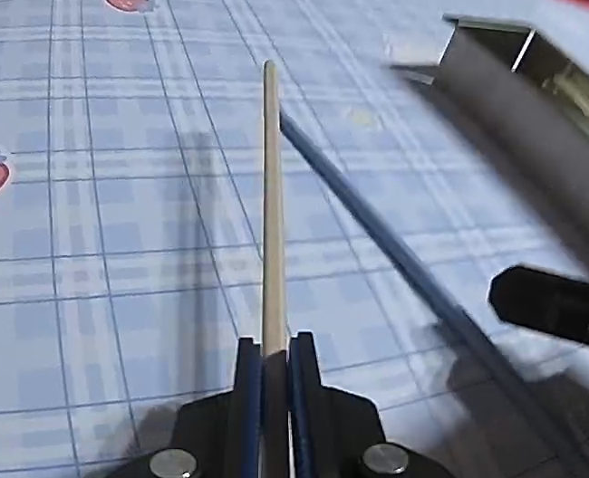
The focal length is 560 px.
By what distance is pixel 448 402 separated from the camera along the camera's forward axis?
16.5 cm

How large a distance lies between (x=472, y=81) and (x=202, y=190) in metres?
0.173

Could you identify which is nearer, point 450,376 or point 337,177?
point 450,376

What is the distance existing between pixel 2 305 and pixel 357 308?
0.110m

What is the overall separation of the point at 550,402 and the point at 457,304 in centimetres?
5.0

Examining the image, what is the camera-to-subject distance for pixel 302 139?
236 mm

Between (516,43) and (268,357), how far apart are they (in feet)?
0.991

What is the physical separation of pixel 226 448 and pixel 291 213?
0.126m

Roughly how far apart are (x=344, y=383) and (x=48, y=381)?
8.4cm

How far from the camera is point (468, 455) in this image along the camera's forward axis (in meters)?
0.154

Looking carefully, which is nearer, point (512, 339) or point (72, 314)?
point (72, 314)

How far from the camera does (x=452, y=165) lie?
0.258m

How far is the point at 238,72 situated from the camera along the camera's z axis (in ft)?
0.852

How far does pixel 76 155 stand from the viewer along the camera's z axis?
0.628 feet

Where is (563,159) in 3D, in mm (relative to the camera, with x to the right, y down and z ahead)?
(132, -38, 251)

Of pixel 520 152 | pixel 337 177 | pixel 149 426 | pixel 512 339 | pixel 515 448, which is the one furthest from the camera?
pixel 520 152

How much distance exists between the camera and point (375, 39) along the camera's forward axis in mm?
335

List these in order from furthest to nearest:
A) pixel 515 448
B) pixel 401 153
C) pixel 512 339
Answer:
pixel 401 153
pixel 512 339
pixel 515 448

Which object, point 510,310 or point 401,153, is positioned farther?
point 401,153

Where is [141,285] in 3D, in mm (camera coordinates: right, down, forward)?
(-46, 14, 163)

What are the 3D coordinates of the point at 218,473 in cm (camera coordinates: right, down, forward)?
(-1.1, 3.6, 8.0)

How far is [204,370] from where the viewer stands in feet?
0.494

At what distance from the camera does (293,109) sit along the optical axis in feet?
0.823
